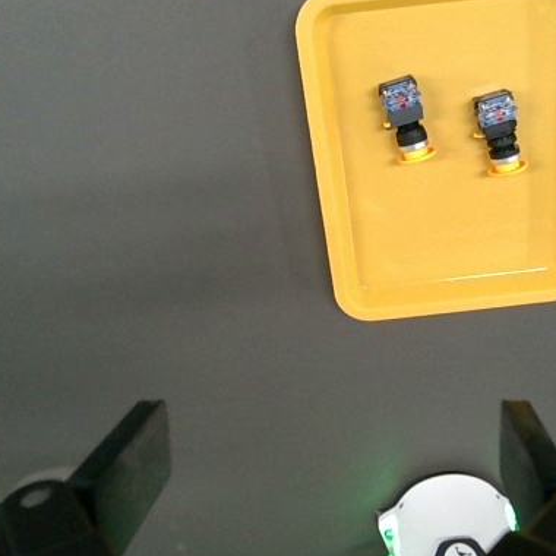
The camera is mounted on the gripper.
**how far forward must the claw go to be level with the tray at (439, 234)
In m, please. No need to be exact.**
0.44

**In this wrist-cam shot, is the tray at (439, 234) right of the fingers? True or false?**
true

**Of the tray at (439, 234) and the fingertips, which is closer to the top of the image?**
the tray at (439, 234)

